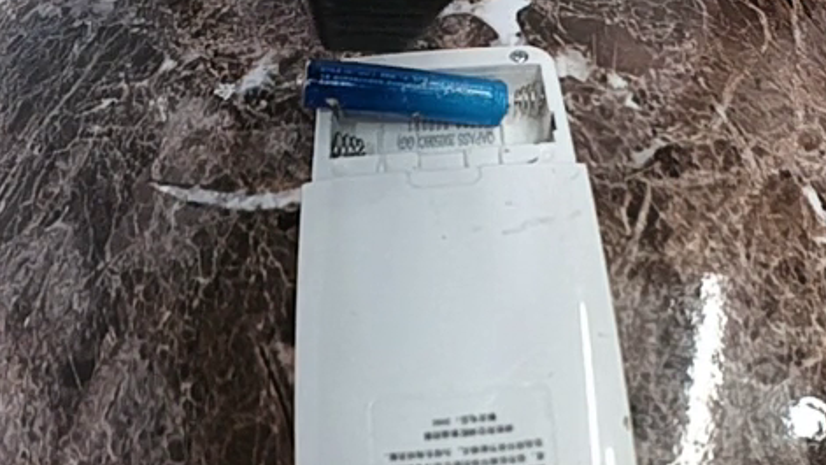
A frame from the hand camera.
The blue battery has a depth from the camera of 4.5 inches.
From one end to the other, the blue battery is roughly 1.6 inches.
